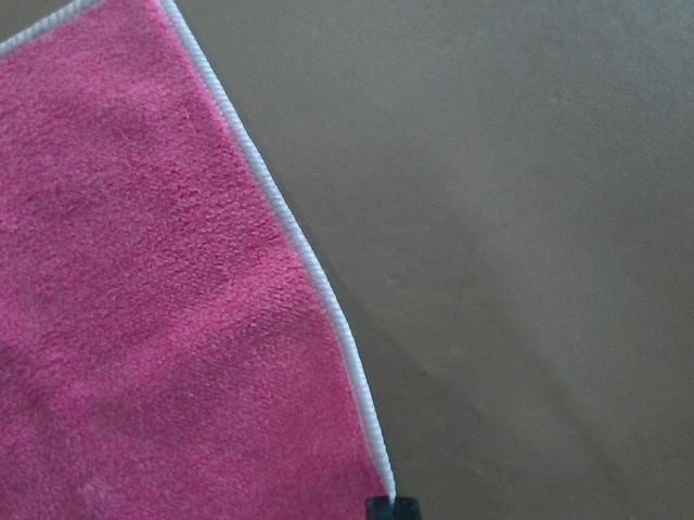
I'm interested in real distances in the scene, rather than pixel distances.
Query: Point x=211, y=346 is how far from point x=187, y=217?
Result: 5.1 centimeters
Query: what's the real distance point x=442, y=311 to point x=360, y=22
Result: 11.6 centimeters
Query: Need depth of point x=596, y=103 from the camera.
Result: 18.5 centimeters
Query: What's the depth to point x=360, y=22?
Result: 19.4 centimeters
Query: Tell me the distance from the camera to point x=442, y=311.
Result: 18.8 centimeters
